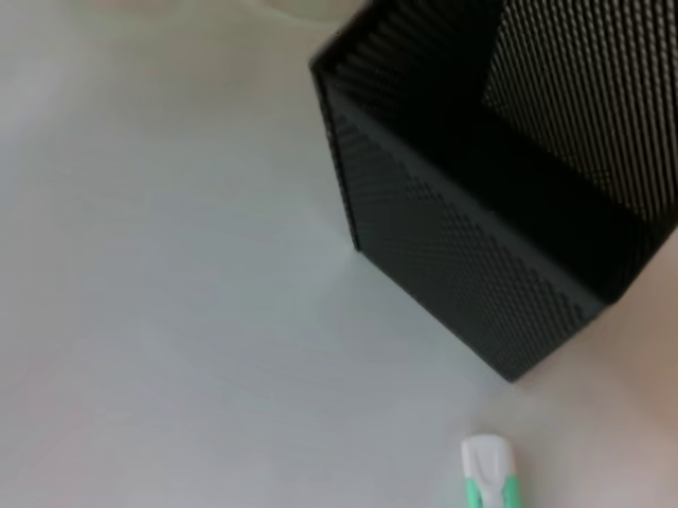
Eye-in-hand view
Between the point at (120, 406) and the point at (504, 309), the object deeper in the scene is the point at (120, 406).
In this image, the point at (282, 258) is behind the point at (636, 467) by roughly 3.1 centimeters.
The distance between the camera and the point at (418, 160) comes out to 11.9 centimeters.
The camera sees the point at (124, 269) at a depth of 23.2 centimeters.
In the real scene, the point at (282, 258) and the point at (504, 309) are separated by 9.8 centimeters, point to point.
